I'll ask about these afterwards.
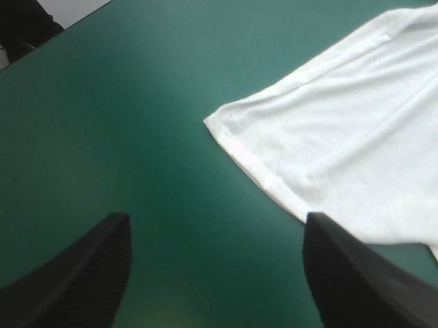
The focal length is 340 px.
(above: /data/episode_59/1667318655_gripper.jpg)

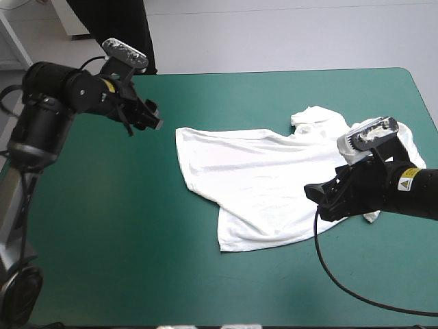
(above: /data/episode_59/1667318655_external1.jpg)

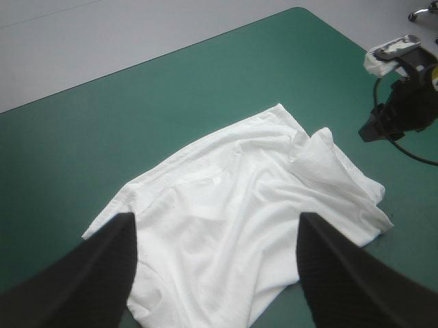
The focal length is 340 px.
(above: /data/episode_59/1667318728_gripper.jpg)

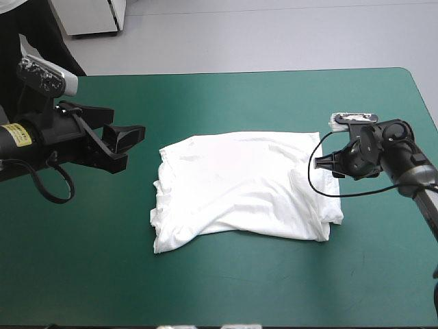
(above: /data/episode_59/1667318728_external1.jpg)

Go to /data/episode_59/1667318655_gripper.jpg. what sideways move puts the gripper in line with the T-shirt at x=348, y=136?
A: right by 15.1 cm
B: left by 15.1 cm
A
